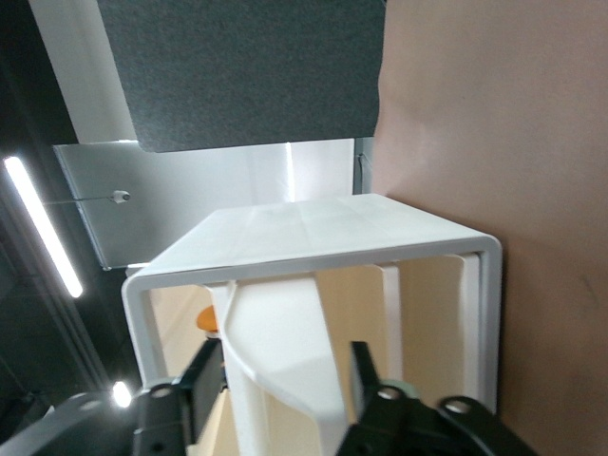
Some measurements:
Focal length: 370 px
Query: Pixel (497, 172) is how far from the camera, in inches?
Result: 11.5 in
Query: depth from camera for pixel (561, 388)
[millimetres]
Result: 238 mm
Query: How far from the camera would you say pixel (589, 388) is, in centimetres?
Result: 21.6 cm
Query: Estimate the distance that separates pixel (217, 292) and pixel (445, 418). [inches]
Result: 8.1 in
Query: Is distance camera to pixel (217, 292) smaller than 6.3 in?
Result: no
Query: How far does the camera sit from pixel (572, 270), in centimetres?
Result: 22.1 cm
